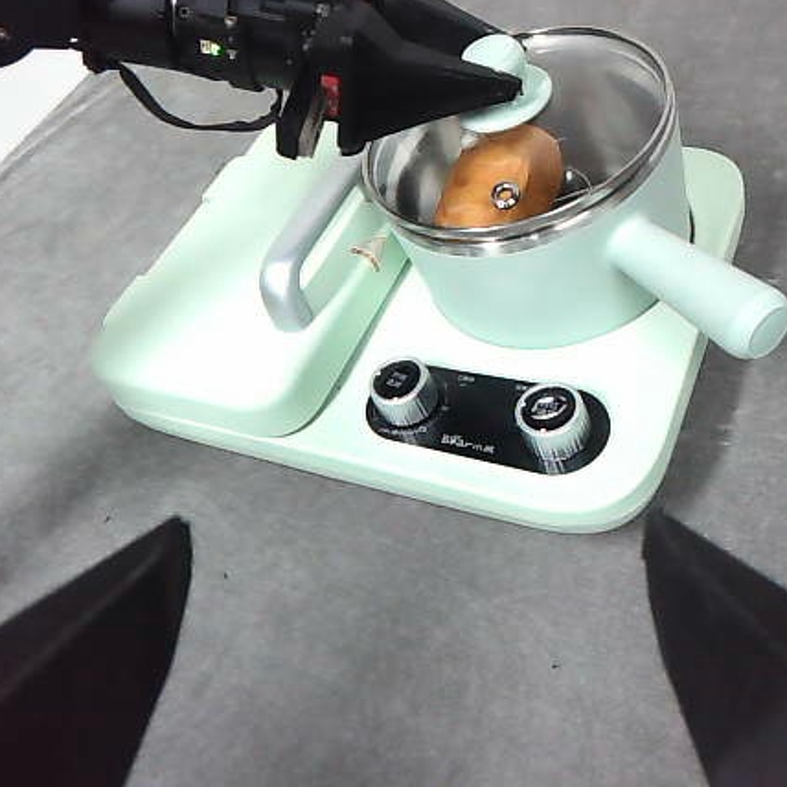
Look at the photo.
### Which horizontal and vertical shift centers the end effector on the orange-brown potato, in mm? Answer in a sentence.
It needs 52 millimeters to the right and 10 millimeters up.

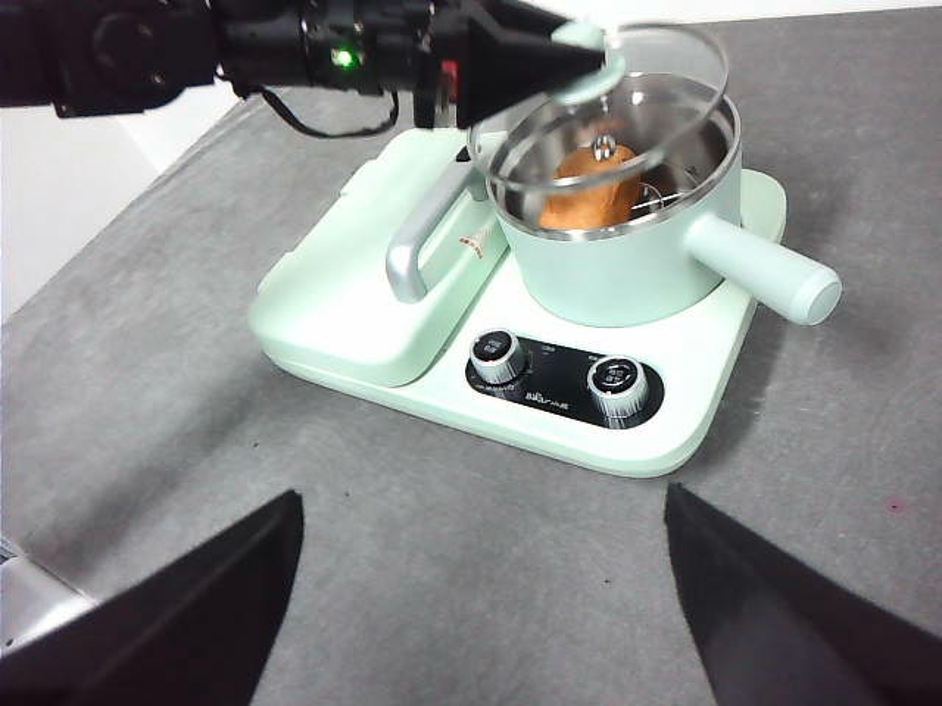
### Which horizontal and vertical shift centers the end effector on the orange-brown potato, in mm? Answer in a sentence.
It needs 67 millimeters to the right and 9 millimeters up.

